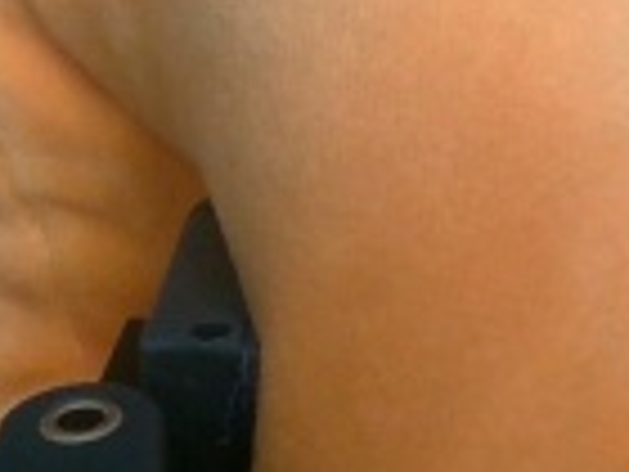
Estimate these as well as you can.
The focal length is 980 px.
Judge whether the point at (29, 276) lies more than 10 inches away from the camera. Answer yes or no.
no
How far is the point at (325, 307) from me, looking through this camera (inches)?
3.1 inches
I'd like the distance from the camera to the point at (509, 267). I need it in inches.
3.0 inches
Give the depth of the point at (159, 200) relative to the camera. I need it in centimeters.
12.0 centimeters
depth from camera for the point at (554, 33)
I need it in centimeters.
7.7 centimeters
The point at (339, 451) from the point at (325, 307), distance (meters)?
0.012 meters
